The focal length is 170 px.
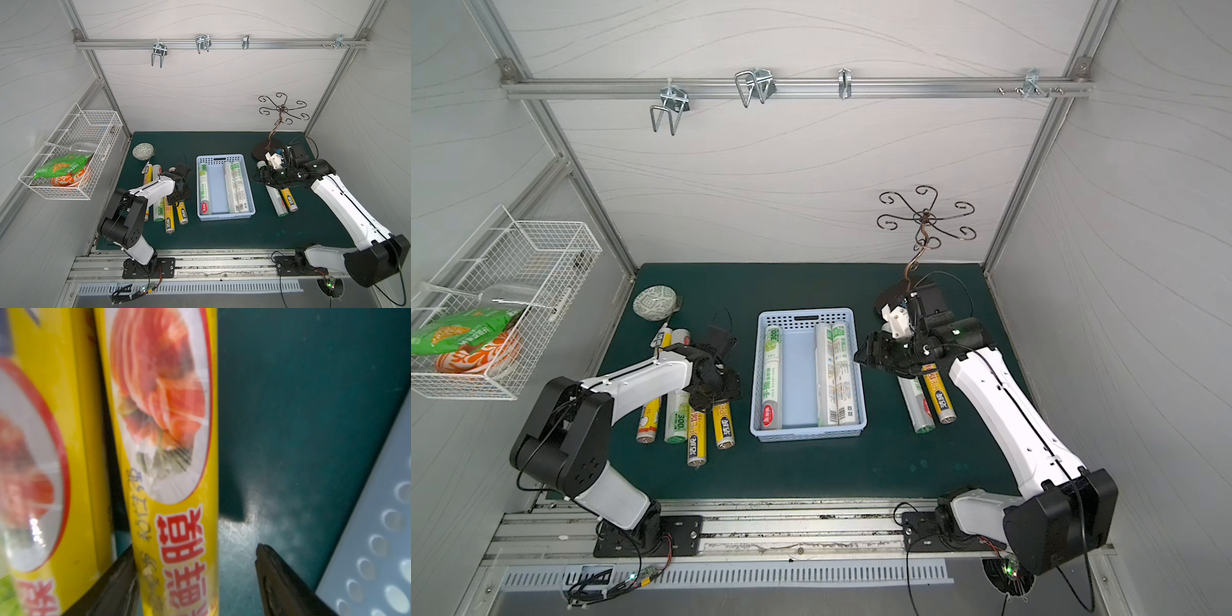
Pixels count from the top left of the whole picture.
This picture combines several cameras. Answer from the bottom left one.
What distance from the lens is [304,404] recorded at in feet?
0.291

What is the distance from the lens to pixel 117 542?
104 mm

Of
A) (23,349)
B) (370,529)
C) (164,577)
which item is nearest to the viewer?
(23,349)

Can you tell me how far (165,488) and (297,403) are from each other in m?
0.076

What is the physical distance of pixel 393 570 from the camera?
0.267 feet

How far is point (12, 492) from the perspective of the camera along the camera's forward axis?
0.180 feet

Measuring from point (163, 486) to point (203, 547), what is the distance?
0.102ft

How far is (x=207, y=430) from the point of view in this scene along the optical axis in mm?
61

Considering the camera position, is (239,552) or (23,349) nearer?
(23,349)

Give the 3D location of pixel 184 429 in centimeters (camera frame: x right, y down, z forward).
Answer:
(-0.7, -1.0, 5.7)

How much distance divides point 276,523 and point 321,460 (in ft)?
0.141

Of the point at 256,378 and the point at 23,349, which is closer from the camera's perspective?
the point at 23,349

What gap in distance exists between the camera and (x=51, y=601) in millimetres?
68

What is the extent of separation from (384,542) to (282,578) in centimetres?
5.7

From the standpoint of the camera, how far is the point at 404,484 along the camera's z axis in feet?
0.268

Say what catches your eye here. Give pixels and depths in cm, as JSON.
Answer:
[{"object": "basket wall", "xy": [396, 521], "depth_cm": 8.3}, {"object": "yellow roll", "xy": [170, 441], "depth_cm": 5.8}]

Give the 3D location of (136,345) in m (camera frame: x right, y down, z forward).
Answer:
(-0.021, -0.033, 0.050)

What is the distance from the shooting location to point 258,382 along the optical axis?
0.084m
